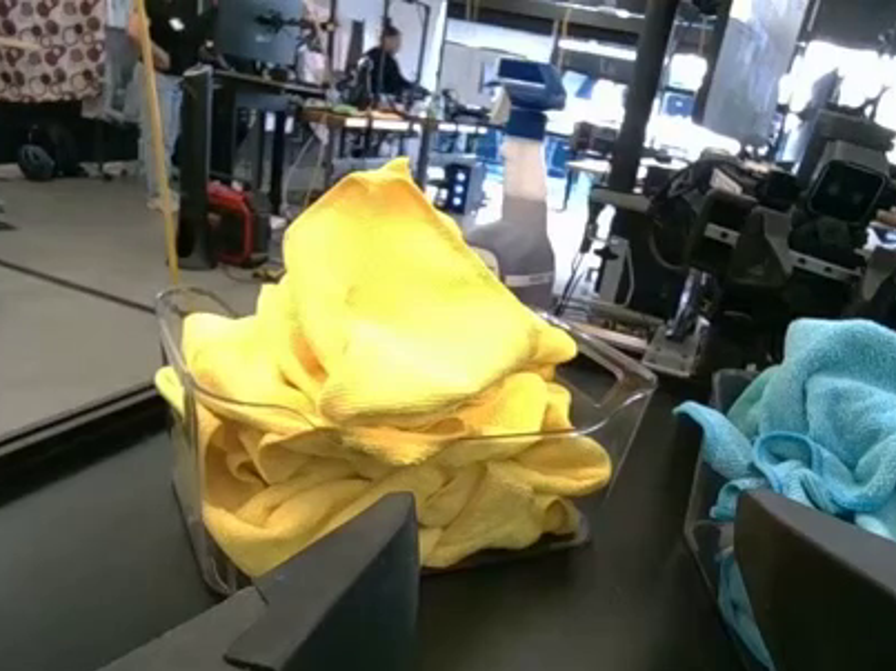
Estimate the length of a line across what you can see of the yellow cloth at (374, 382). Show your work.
Real size ≈ 19.1 cm
Edge pixels: (320, 199), (429, 566)
Size in pixels = √((429 − 320)² + (566 − 199)²) = 383 px
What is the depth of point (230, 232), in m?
3.936
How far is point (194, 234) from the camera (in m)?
3.904
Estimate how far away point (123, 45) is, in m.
4.311
